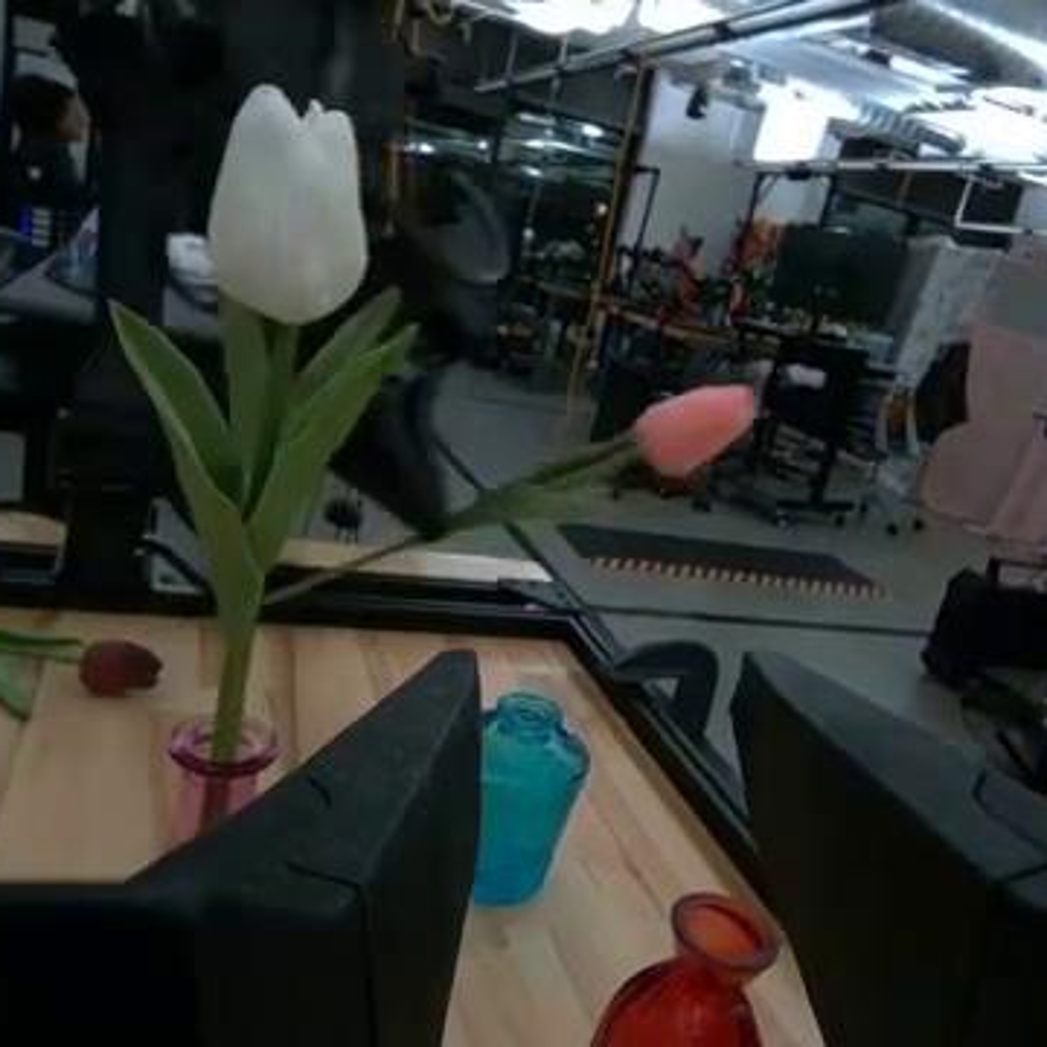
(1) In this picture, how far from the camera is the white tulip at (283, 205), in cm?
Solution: The distance from the camera to the white tulip at (283, 205) is 20.9 centimeters.
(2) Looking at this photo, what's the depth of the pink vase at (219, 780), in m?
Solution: From where the picture was taken, the pink vase at (219, 780) is about 0.291 meters away.
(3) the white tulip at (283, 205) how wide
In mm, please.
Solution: The breadth of the white tulip at (283, 205) is about 32 millimeters.
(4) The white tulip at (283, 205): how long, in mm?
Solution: The physical length of the white tulip at (283, 205) comes to roughly 47 millimeters.
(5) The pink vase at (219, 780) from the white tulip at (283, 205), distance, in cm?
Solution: The distance of the pink vase at (219, 780) from the white tulip at (283, 205) is about 17.5 centimeters.
